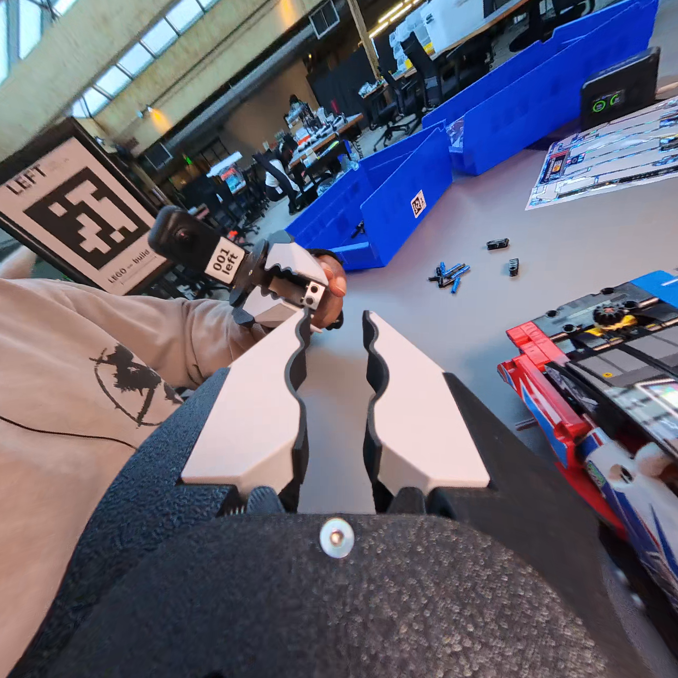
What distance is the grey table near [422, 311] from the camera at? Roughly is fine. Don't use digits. Thirty-three centimetres.
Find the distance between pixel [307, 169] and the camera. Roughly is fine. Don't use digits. Two hundred forty-three centimetres.
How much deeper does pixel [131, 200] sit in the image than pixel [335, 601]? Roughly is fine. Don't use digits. Sixty centimetres.
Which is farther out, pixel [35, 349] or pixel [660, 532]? Pixel [35, 349].
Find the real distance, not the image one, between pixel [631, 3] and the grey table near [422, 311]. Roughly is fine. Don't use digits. Fifty-seven centimetres.
